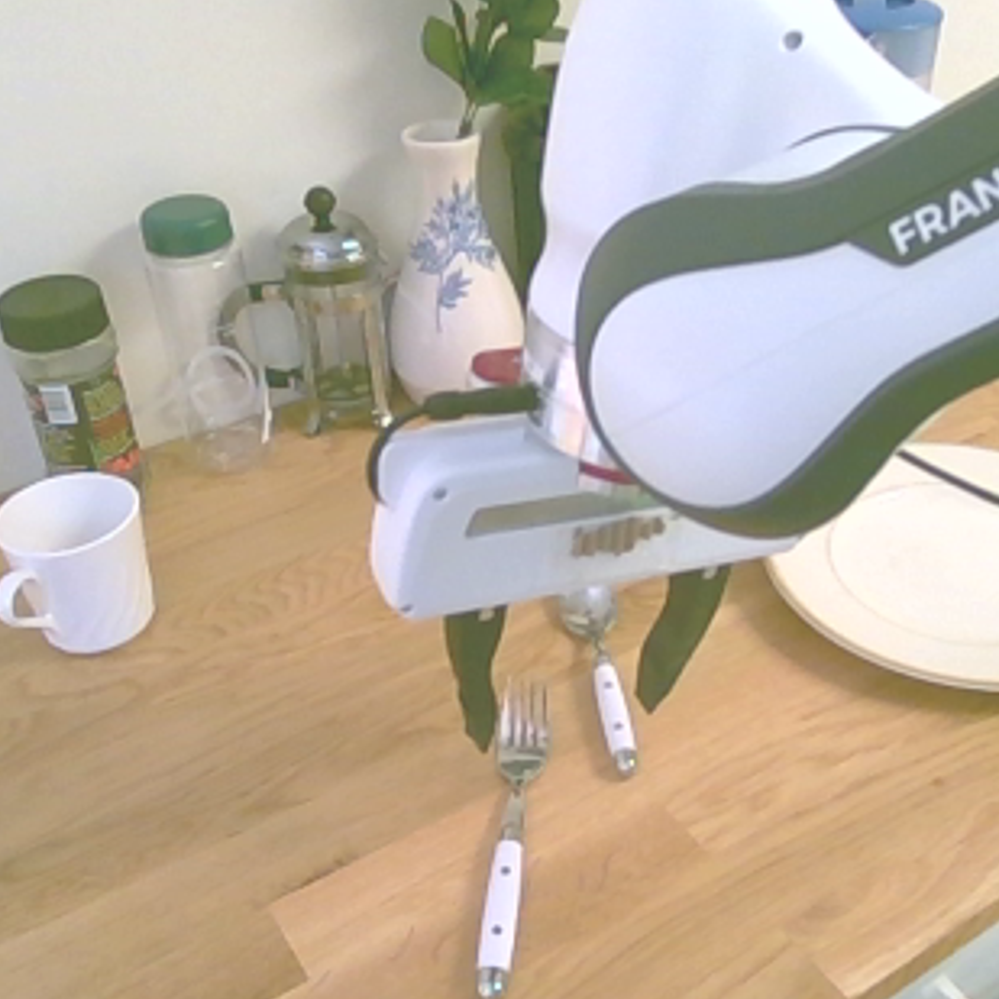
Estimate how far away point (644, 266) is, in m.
0.336
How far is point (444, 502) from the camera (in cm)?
48.8
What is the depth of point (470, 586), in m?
0.520
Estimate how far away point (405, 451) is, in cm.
48.4
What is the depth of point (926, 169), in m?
0.290
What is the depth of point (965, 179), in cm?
28.5
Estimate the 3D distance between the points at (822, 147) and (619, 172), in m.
0.071
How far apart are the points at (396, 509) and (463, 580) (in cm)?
4.3
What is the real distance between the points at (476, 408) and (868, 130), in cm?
17.3
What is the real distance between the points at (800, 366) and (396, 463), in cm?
20.9
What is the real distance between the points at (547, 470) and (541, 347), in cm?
5.0
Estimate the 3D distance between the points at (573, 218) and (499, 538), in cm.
13.5
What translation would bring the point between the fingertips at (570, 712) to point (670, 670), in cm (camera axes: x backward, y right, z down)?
0.7, 4.8, -2.1
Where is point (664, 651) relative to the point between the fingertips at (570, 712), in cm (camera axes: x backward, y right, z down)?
1.4, 4.5, -3.1
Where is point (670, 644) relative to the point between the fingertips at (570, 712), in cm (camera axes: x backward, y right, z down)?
2.0, 4.7, -3.5
